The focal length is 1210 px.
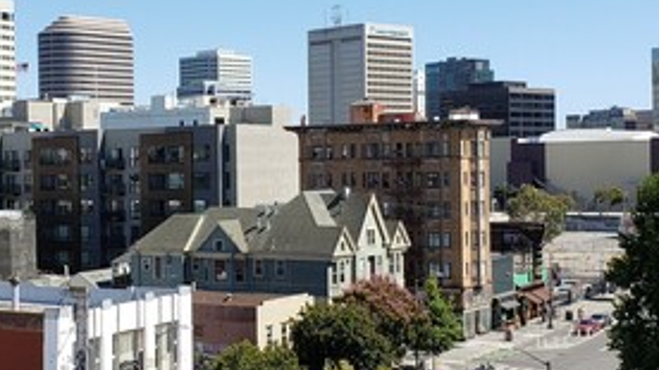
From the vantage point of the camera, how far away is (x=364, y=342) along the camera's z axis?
219 ft

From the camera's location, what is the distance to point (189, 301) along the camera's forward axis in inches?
2481

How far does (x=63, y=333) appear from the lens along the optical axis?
179 ft

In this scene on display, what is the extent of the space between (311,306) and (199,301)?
8407 mm

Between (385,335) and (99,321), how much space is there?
21.8 meters

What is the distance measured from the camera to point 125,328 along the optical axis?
5813 cm

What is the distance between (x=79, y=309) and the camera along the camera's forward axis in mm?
55585

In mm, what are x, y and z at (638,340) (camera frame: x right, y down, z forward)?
(12637, 6389, 50715)

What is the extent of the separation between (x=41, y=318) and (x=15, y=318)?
1.58 meters

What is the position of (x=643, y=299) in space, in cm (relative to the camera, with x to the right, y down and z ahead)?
(1295, 477, 5122)

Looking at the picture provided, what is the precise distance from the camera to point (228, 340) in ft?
238

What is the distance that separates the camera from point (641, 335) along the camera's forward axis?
5076 cm

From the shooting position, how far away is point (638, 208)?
169ft

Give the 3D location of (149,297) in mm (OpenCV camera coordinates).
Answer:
(-9145, 5697, 60614)

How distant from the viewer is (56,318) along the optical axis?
54.0 m

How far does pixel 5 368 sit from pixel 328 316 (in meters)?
19.6
